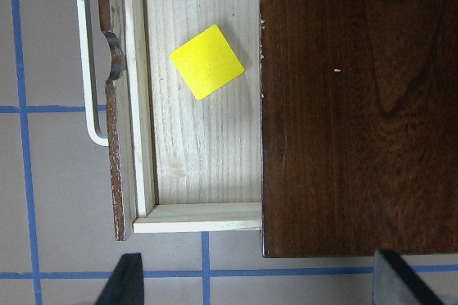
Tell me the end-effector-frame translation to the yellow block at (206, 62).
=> left by 1.2 inches; up by 3.6 inches; forward by 7.3 inches
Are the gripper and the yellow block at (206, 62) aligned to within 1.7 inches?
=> no
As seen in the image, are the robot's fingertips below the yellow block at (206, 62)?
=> yes
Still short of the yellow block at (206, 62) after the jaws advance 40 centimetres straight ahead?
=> no
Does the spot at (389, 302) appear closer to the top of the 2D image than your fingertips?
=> no
